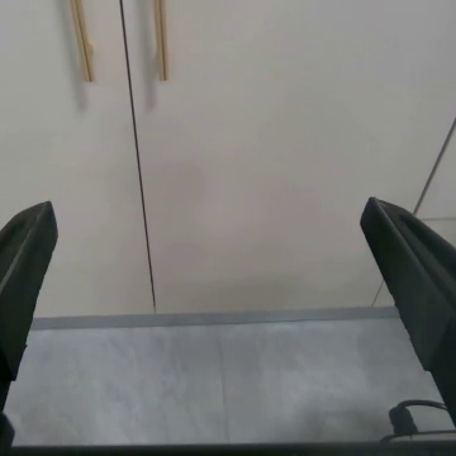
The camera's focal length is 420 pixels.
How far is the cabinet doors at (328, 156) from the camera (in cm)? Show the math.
Real size ≈ 37.0 cm
Edge pixels: (141, 156), (436, 156)
Apparent size = 436 − 141 = 295 px
Distance from the camera = focal length × real size / apparent size = 420 × 37.0 / 295 = 52.7 cm
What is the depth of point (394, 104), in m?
0.47
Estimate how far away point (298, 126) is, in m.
0.48
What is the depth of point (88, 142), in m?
0.49
